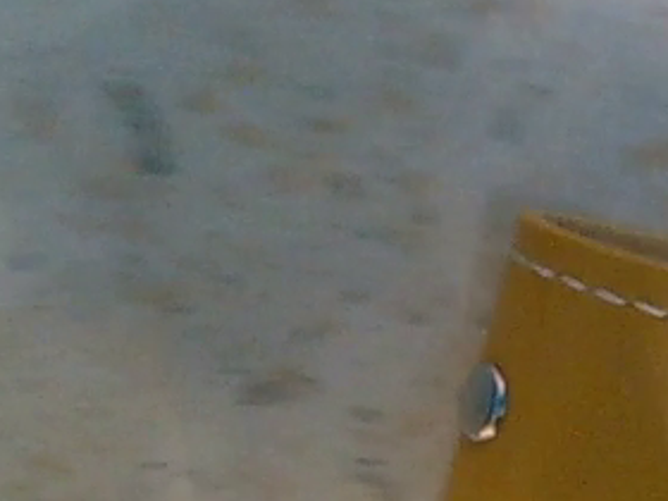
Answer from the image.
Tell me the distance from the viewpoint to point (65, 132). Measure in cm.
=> About 8.2 centimeters from the camera.
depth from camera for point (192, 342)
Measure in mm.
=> That's 85 millimeters.
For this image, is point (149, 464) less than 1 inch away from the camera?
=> no
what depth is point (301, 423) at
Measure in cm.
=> It's roughly 8.7 centimeters from the lens.
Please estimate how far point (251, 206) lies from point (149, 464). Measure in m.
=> Roughly 0.026 meters in a straight line.
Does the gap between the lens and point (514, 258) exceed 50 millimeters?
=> yes
